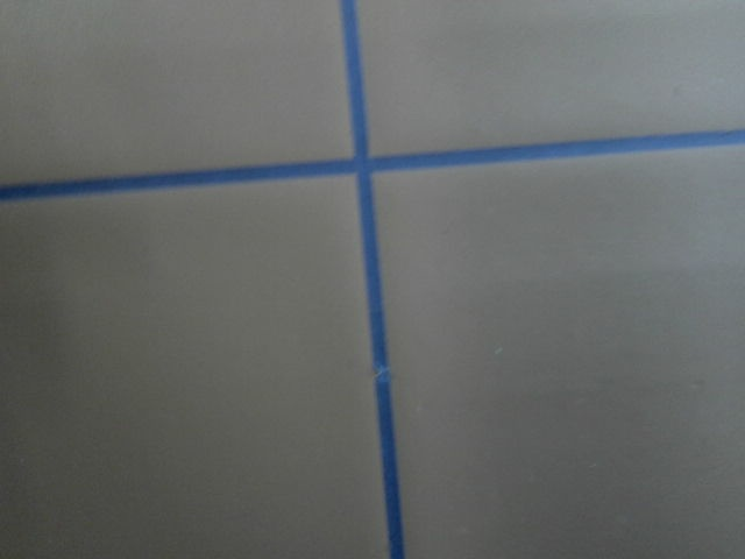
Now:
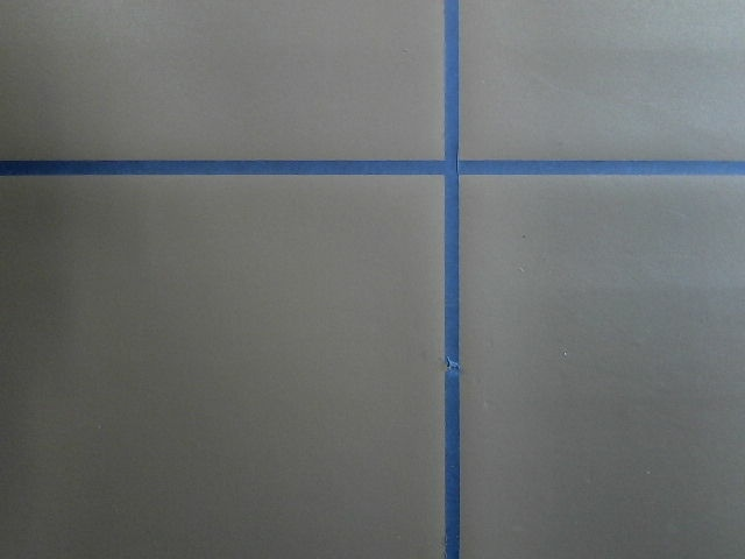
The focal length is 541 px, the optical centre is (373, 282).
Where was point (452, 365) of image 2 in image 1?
[381, 371]
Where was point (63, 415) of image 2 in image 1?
out of view
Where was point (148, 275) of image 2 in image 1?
[57, 304]
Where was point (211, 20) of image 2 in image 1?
[96, 30]
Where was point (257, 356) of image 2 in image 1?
[178, 379]
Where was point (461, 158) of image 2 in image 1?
[372, 155]
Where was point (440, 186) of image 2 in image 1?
[353, 186]
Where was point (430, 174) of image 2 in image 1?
[340, 174]
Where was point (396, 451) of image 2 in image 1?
[330, 464]
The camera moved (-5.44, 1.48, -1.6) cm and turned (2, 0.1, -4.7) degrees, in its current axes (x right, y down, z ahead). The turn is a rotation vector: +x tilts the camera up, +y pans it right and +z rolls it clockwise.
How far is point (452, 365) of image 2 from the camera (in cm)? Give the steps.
Match in image 1: (381, 371)
Lens distortion: small
Corrected for the turn = (381, 371) rotated by (-2, -0.1, 4.7) degrees = (372, 391)
Disparity in x = 372 − 452 = -80 px
Pixels from centre = 372 − 373 = -1 px
Depth = (focal length × move right − pixels from centre × move ahead) / disparity = (541 × (-5.44) − (-1) × (-1.6)) / (-80) = (-2943.04 − 1.6) / (-80) = -2944.64 / (-80) = 36.8 cm
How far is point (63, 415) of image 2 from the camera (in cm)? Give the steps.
Match in image 1: out of view, so can't triangulate
Depth ≈ 36.3 cm
